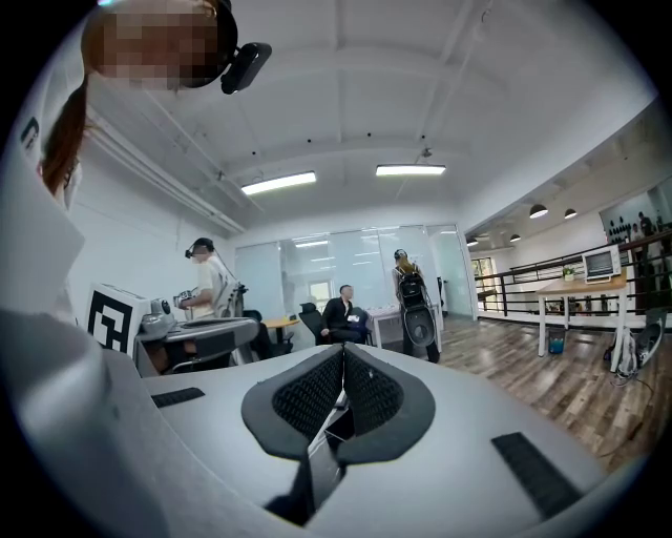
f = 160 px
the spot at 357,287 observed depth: 10.4 ft
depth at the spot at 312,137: 7.5 ft
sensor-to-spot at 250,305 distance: 10.3 ft
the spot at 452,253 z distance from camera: 11.0 ft
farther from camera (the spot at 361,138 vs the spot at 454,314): the spot at 454,314
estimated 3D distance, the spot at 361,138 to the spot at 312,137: 2.9 ft
